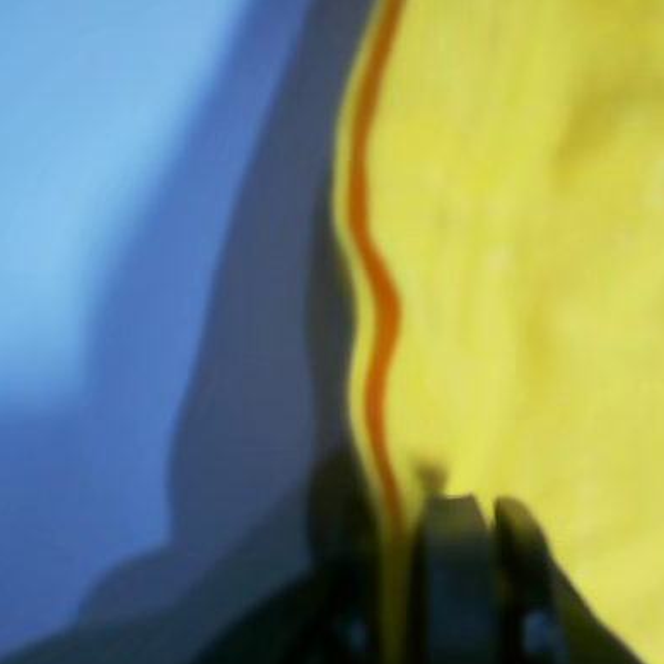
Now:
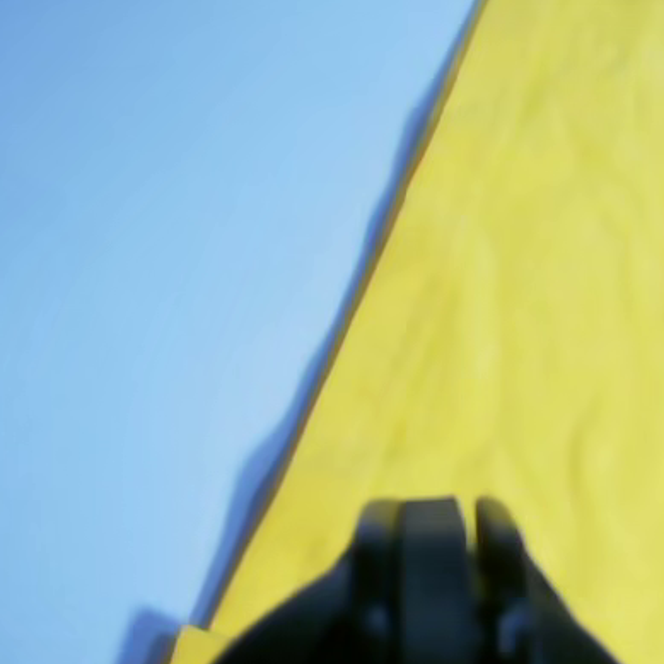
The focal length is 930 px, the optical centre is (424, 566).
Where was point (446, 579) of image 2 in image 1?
on the gripper
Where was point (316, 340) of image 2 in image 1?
out of view
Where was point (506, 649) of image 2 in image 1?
on the gripper
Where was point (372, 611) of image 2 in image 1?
on the gripper
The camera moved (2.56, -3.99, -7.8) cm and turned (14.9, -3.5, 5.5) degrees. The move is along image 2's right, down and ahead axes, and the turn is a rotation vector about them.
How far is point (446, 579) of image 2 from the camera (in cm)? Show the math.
Same point in image 1: it moves with the camera, so can't triangulate
Depth by eye ≈ 9.5 cm
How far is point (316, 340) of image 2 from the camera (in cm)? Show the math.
Same point in image 1: out of view, so can't triangulate
Depth by eye ≈ 22.2 cm
